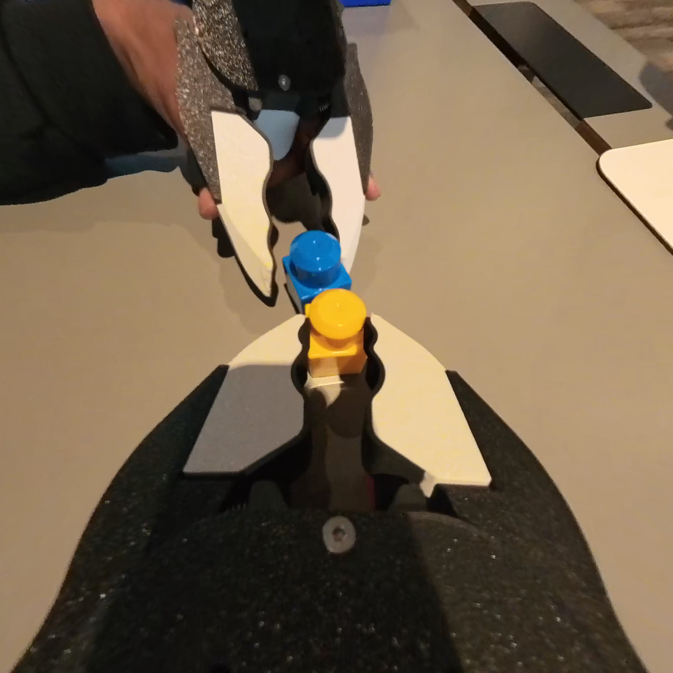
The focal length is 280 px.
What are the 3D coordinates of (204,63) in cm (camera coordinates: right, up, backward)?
(-6.1, 12.6, -13.0)

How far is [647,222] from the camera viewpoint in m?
0.23

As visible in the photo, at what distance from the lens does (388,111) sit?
286mm

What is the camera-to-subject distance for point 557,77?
0.32 meters

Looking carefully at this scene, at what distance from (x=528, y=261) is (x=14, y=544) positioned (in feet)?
1.15

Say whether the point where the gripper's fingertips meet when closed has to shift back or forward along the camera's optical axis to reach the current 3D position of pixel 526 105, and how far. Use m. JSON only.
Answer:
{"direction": "forward", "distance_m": 0.156}

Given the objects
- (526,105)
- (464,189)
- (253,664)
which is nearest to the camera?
(253,664)

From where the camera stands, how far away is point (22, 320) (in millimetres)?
182

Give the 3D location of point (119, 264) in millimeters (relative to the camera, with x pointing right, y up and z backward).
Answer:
(-156, 52, -203)

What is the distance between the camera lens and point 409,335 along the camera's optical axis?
190 mm

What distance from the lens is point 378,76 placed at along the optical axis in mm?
311

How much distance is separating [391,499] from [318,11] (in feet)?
0.81

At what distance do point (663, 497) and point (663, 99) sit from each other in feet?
1.41

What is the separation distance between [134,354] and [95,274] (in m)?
0.07

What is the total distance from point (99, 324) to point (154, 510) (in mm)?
180

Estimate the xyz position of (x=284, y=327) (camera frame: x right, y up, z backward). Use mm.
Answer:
(-20, 3, -112)

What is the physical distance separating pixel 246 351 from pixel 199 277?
13.1 cm

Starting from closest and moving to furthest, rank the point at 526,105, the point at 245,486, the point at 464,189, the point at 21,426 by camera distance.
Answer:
the point at 245,486
the point at 21,426
the point at 464,189
the point at 526,105

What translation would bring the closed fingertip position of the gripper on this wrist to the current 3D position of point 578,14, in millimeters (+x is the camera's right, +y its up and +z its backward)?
(335, 435, -248)

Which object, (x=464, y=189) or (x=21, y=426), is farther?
(x=464, y=189)

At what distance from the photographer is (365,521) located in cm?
5.0

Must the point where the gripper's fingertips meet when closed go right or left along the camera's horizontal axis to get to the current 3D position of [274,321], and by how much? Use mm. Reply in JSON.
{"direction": "left", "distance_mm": 41}

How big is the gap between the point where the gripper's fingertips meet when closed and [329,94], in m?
0.12

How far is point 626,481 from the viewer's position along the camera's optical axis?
0.16 metres

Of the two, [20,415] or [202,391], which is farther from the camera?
[20,415]

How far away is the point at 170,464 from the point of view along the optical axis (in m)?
0.06

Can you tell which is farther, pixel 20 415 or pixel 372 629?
pixel 20 415
